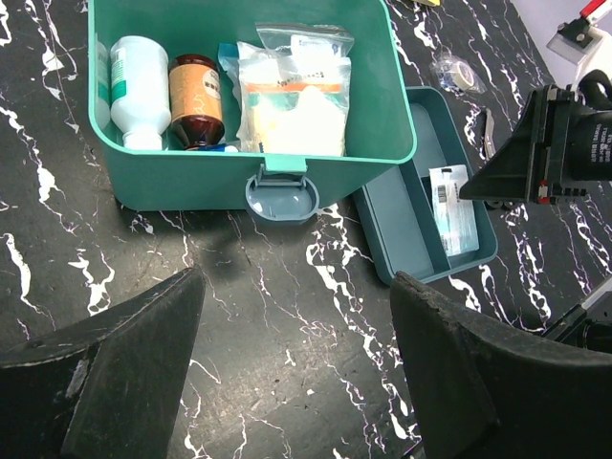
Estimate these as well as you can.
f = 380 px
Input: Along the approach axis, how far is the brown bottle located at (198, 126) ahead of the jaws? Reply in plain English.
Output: 18 centimeters ahead.
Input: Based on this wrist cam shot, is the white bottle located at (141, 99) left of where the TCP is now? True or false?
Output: true
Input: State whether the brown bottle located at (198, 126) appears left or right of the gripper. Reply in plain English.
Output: Left, judging by the image.
